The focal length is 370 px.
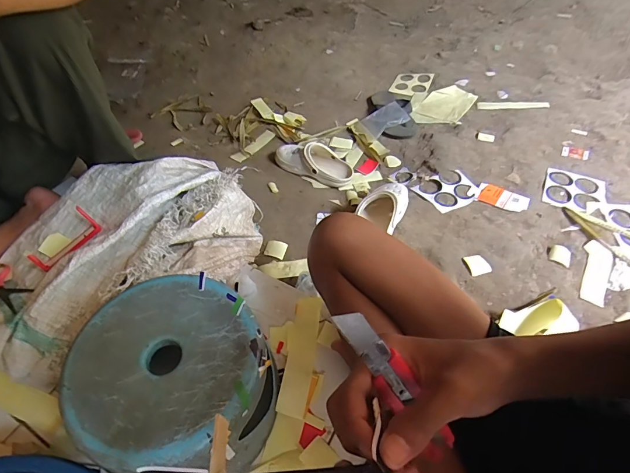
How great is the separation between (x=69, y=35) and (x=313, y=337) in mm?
566

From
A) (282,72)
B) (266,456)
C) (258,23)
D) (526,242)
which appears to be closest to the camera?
(266,456)

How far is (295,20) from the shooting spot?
1.810 m

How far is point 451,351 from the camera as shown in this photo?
264 mm

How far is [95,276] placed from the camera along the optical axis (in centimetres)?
56.1

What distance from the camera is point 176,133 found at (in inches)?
47.71

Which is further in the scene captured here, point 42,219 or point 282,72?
point 282,72

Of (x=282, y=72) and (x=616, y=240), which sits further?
(x=282, y=72)

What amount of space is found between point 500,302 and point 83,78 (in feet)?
2.737

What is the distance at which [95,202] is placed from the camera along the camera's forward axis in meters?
0.643

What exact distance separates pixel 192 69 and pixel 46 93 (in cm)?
111.8

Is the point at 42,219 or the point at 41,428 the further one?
the point at 42,219

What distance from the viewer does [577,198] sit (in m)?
0.937

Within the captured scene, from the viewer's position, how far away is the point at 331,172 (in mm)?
1036

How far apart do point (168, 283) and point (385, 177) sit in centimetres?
76.7

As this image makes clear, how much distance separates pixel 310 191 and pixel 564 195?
25.13 inches

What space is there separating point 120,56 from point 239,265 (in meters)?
1.369

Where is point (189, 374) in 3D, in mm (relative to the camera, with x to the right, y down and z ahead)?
(-142, 156, 400)

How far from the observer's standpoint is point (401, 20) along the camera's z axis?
5.829ft

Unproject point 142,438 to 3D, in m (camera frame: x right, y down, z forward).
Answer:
(-0.174, 0.205, 0.354)

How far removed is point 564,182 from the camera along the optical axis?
970mm

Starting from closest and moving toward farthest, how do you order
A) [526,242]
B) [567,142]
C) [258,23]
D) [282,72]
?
[526,242] → [567,142] → [282,72] → [258,23]

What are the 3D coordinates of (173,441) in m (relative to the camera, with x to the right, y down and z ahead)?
(-0.142, 0.206, 0.353)
